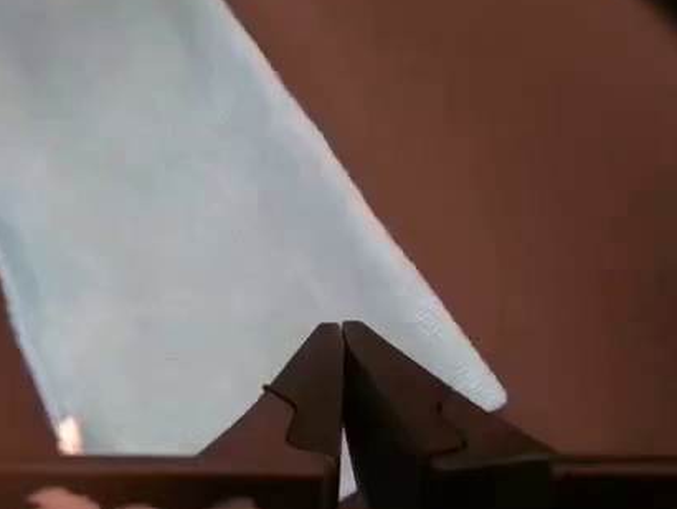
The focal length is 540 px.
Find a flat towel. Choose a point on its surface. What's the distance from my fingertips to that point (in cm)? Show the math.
Where the fingertips would meet: at (338, 344), depth ≈ 10.9 cm
Flat towel: at (169, 217), depth ≈ 23.0 cm
Ahead = object depth - fingertip depth = 23.0 - 10.9 = 12.1 cm
Right of the fingertips ≈ -6.1 cm
Down from the fingertips ≈ -3.4 cm
Total distance = √(ahead² + right² + down²) = √(12.1² + (-6.1)² + (-3.4)²) = 14.0 cm
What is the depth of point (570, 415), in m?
0.186
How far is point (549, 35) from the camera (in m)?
0.228
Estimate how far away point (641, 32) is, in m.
0.223
